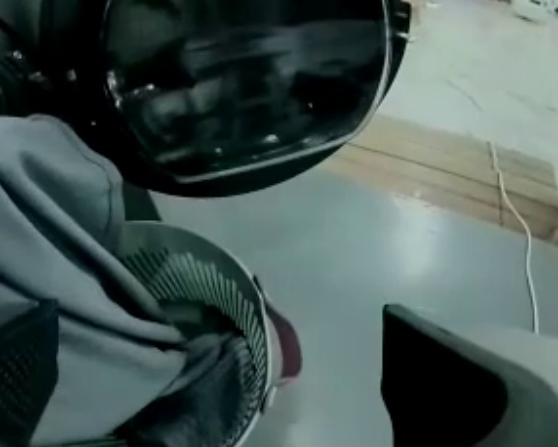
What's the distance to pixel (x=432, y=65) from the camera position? 1938 mm
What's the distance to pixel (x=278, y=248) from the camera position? 688 mm
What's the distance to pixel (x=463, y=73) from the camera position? 1875 mm
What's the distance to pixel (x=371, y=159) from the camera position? 1027 mm
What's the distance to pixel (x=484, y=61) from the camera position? 2016 mm
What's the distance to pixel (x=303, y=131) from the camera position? 374 mm
